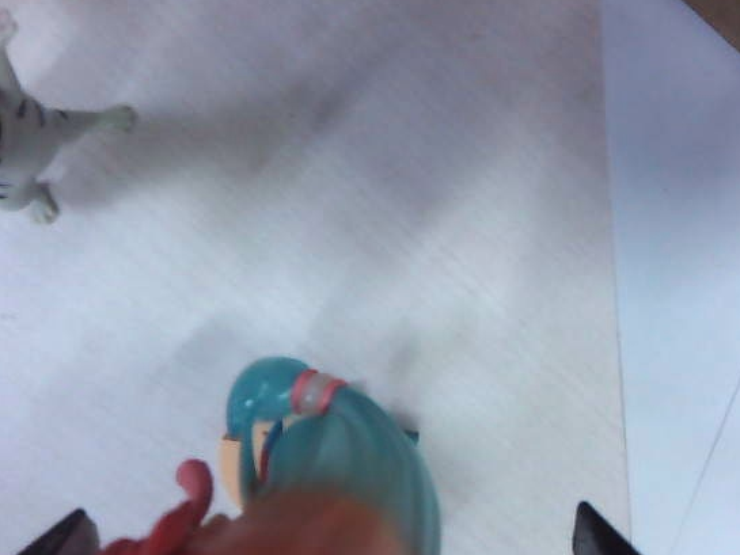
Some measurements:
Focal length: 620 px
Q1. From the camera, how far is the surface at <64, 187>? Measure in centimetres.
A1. I'd estimate 15.7 centimetres.

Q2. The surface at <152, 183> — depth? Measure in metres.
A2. About 0.156 metres from the camera.

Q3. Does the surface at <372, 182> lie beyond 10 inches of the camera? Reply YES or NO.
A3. NO

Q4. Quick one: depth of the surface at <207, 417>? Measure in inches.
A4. Somewhere near 6.1 inches.

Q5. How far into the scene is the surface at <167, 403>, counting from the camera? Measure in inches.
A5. That's 6.2 inches.

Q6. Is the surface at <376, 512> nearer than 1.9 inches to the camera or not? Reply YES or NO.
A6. NO

